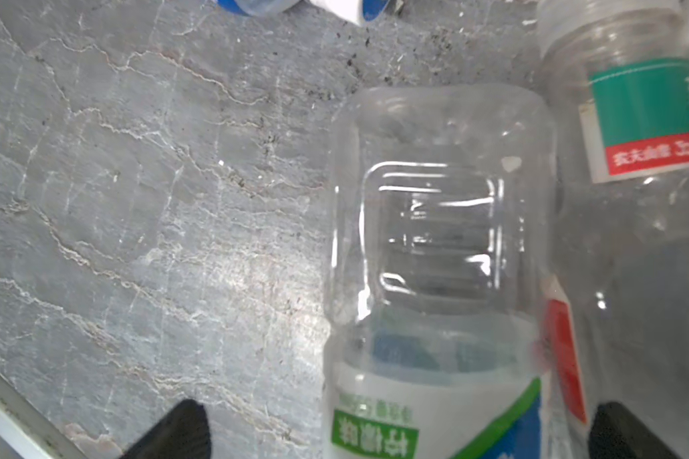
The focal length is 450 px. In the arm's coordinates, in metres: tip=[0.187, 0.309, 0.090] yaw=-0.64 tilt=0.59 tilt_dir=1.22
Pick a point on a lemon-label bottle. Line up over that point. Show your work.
Lemon-label bottle: pixel (434, 457)
Where the gripper would land: (410, 389)
Error right in the image ≈ 0.006 m
Error up in the image ≈ -0.014 m
Image right, in the arm's axes = (cos(yaw), sin(yaw)) = (cos(-0.64), sin(-0.64)) = (0.802, -0.597)
Image up, in the arm's axes = (-sin(yaw), cos(yaw)) = (0.597, 0.802)
Move = error right · image right + error up · image up = 0.006 · (0.802, -0.597) + (-0.014) · (0.597, 0.802) = (-0.004, -0.015) m
New position = tip + move = (0.187, 0.309) + (-0.004, -0.015) = (0.183, 0.294) m
Distance to move = √((-0.004)² + (-0.015)²) = 0.016 m
Lined up before the move (within 0.02 m)? 0.016 < 0.02, so yes
